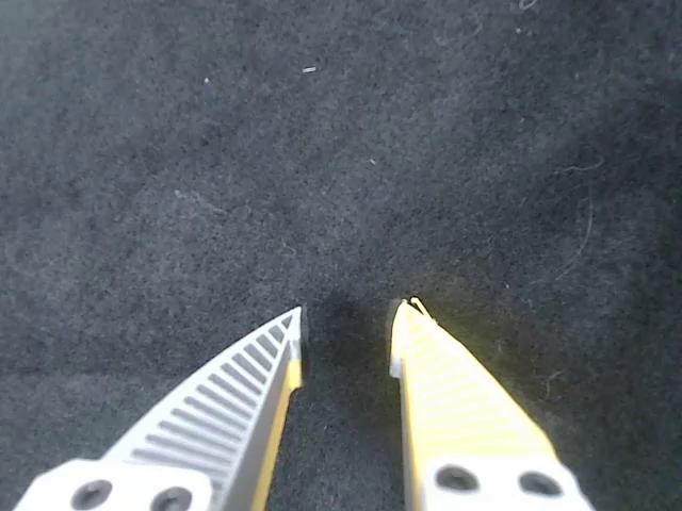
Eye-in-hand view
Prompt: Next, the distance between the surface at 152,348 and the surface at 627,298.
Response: 12.5 cm.

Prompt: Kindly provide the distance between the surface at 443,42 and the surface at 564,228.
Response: 5.5 cm.

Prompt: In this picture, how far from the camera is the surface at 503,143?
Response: 12.0 cm.

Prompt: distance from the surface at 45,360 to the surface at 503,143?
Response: 13.6 cm.

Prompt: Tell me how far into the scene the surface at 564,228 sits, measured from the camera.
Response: 12.2 cm.

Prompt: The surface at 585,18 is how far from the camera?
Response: 11.6 cm.

